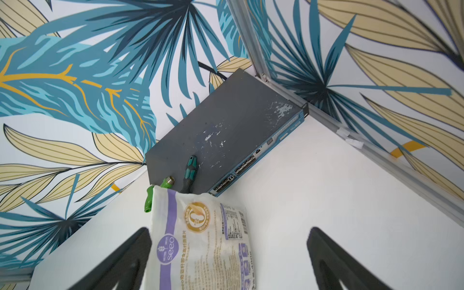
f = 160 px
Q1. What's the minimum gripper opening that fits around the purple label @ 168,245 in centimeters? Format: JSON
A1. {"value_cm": 2.7}

